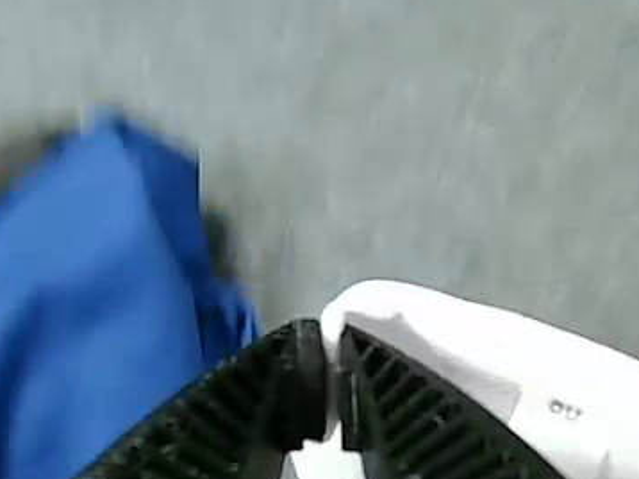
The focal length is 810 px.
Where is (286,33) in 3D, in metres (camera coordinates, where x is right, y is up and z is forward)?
(-0.018, 0.114, 0.448)

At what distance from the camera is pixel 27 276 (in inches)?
13.06

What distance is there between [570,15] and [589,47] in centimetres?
2.5

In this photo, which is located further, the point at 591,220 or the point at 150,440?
the point at 591,220

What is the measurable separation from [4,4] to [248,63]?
0.569 ft

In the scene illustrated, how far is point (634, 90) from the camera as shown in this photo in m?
0.384

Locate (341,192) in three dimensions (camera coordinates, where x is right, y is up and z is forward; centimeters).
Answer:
(1.1, 2.3, 38.7)

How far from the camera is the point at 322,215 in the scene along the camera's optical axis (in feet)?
1.254

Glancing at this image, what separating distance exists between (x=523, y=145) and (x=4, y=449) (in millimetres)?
256

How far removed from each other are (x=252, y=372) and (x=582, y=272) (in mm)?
257

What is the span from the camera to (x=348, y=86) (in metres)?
0.420

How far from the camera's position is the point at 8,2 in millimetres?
505

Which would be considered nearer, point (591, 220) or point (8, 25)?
point (591, 220)

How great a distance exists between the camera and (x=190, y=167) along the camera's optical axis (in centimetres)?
35.7

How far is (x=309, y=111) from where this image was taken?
1.366 feet

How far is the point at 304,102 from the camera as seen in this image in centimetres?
42.0

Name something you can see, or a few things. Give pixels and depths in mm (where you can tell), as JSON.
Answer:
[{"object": "white shirt", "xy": [613, 419]}, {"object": "blue shirt", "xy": [41, 326], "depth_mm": 325}]

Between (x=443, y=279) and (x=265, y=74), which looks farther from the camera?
(x=265, y=74)
